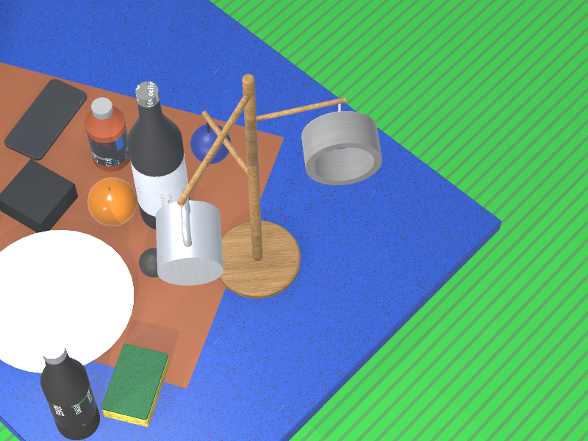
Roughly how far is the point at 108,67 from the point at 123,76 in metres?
0.03

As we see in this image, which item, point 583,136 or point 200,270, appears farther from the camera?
point 583,136

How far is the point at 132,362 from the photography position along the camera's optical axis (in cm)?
192.1

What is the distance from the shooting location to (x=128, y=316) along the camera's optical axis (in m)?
1.97

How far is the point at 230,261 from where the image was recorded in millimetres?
2020

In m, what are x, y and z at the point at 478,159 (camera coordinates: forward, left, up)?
(3.061, -0.406, 0.135)

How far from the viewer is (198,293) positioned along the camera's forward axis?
200.9 centimetres

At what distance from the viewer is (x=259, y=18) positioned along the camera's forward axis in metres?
3.26

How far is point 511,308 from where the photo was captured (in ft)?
9.43

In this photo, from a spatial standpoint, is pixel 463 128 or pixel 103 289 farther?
pixel 463 128

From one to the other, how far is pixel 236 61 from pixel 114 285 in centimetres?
44.3

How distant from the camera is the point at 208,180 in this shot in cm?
210.7

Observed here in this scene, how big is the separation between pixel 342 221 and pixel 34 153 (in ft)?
1.58

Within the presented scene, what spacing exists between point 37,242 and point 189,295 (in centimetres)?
24.0

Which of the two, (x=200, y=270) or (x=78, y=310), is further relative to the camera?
(x=78, y=310)

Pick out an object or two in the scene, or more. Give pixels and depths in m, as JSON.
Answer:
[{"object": "phone", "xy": [45, 119], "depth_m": 2.154}, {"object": "sponge", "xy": [135, 385], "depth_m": 1.904}]

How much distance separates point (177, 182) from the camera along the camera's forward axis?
196.8 centimetres

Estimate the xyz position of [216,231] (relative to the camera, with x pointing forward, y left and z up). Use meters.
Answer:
(1.661, 0.093, -0.013)
